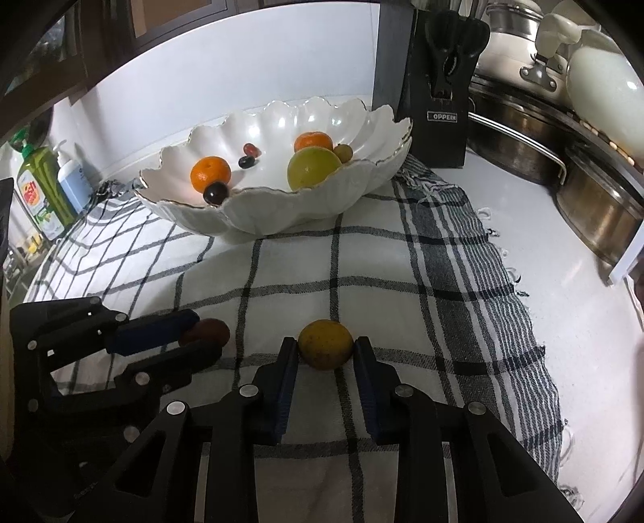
[request] Does the speckled yellow-brown fruit at <325, 342> measure less than 1 centimetre from side to side?
[reply] Nope
[request] Estimate depth: the white scalloped bowl. Measure in centimetres. A rough figure will do.
[reply] ~13 centimetres
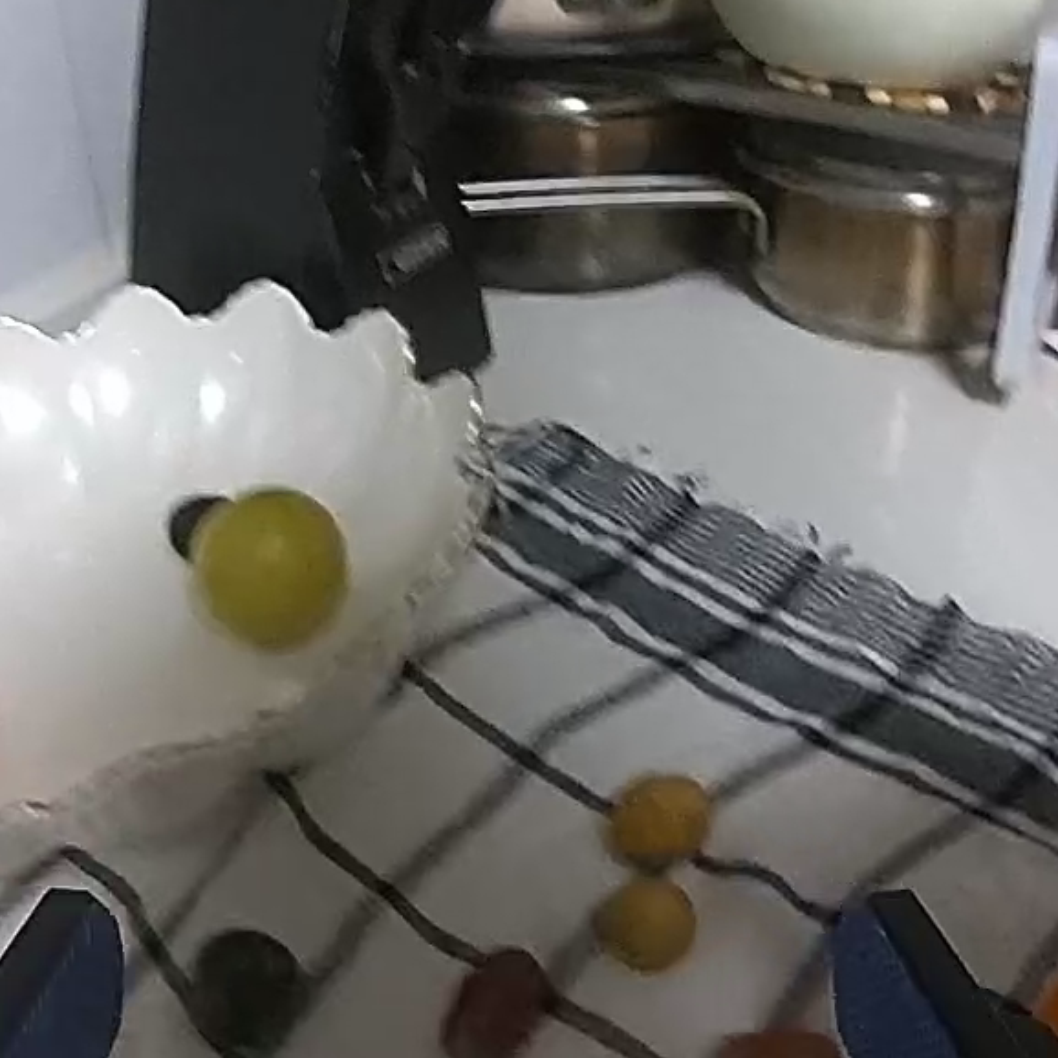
[request] Does the green fruit at <271, 557> measure less than 7 centimetres from side to side?
[reply] Yep
[request] Estimate depth: the green fruit at <271, 557>. Measure in centimetres. A rough figure will do.
[reply] ~33 centimetres
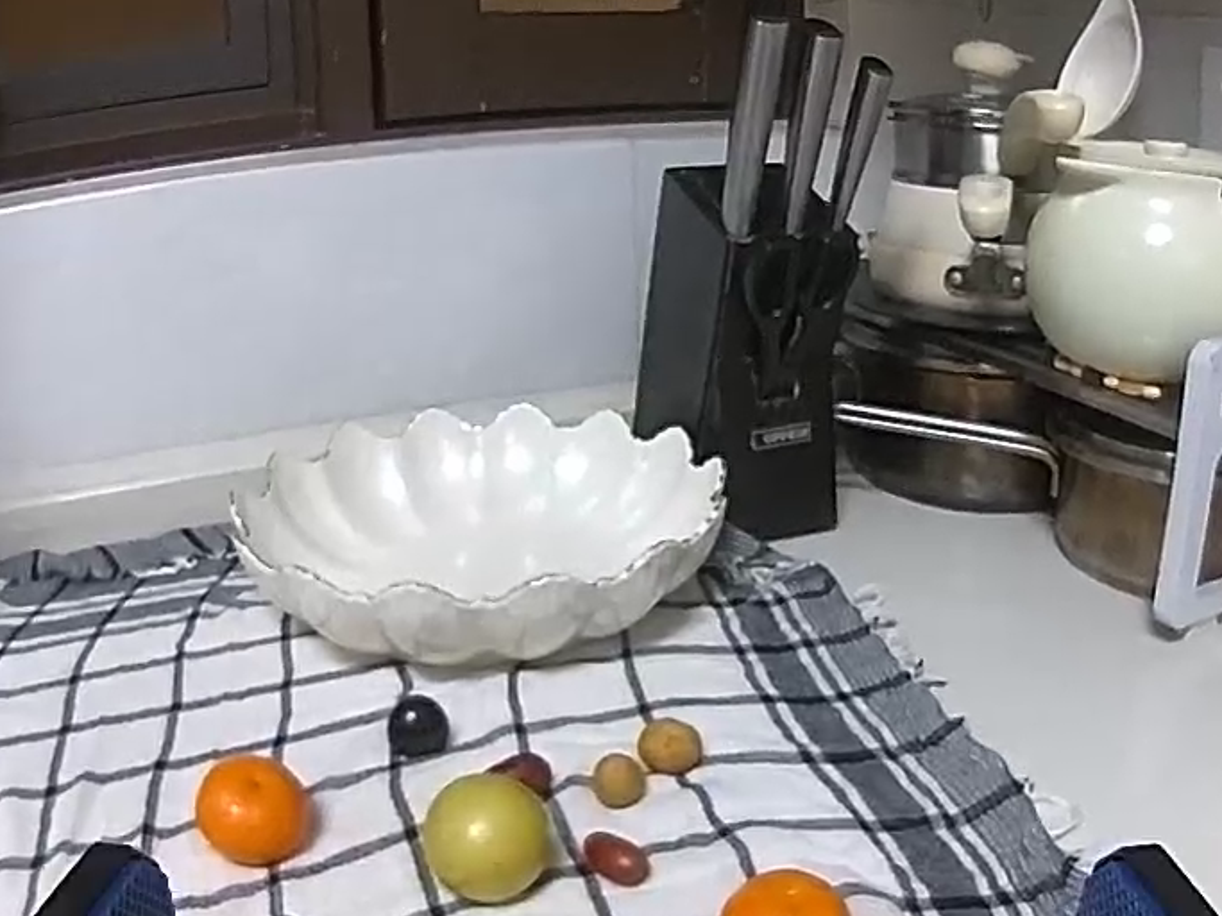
[request] Estimate depth: the white scalloped bowl. Measure in centimetres. A rough figure will do.
[reply] ~70 centimetres
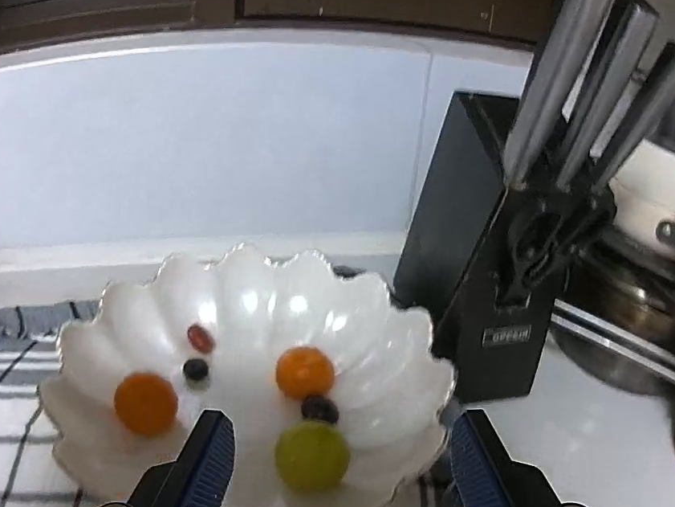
[request] Estimate depth: the black knife block. Measure in centimetres. A rough figure will do.
[reply] ~34 centimetres
